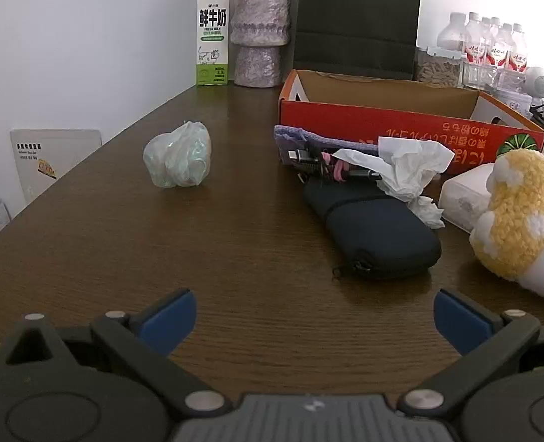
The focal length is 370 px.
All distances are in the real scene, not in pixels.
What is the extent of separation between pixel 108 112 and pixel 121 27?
0.822ft

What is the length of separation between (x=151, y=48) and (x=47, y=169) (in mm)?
584

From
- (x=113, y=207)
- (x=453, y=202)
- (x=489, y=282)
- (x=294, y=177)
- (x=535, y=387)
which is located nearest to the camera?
(x=535, y=387)

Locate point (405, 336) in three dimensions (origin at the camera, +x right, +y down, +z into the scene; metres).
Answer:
(0.079, 0.071, 0.210)

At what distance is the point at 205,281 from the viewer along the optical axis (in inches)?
9.97

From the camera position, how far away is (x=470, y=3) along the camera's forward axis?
2.263 ft

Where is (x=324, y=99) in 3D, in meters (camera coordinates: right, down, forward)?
(0.086, -0.202, 0.596)

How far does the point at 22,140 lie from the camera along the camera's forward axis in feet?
3.53

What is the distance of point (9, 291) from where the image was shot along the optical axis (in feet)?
0.75

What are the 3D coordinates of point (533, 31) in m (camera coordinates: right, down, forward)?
(0.649, -0.477, 0.682)

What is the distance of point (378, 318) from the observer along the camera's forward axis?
223 millimetres

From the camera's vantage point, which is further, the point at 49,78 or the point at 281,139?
the point at 49,78

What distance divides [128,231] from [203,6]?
0.63 metres

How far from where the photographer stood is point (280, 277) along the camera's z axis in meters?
0.26

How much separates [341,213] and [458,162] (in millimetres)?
210

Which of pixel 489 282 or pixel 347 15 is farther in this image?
pixel 347 15

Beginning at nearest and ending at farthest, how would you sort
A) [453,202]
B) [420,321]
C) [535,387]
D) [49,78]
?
1. [535,387]
2. [420,321]
3. [453,202]
4. [49,78]

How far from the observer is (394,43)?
682 millimetres

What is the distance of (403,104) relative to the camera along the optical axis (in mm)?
581

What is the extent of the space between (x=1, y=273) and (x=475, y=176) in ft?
1.39

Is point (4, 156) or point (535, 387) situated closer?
point (535, 387)

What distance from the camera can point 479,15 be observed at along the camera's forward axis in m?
0.68

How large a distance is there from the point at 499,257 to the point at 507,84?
0.73 metres
